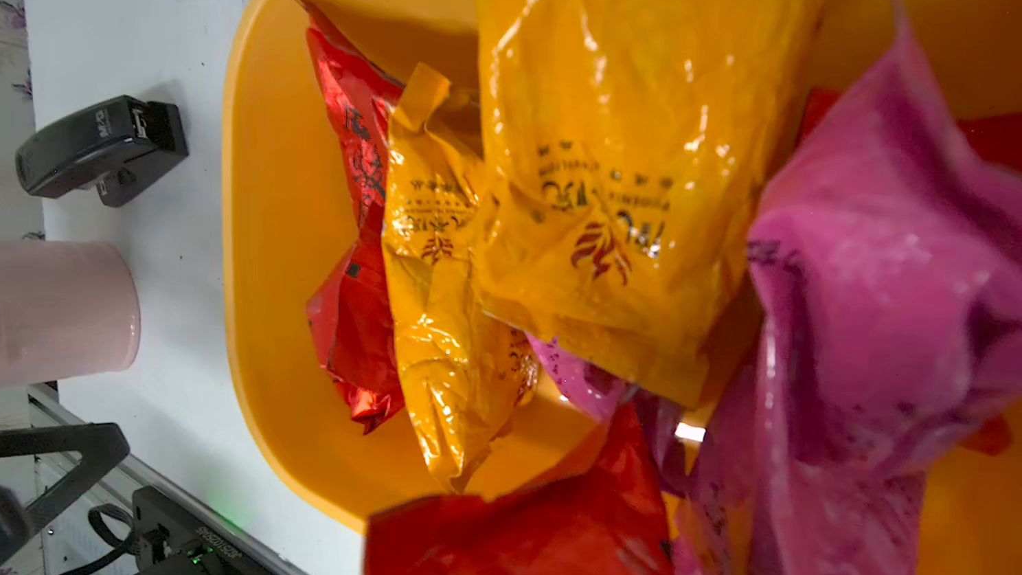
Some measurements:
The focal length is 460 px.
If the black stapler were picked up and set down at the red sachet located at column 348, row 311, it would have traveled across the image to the right.
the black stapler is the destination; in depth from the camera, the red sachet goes farther
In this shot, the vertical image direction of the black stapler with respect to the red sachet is up.
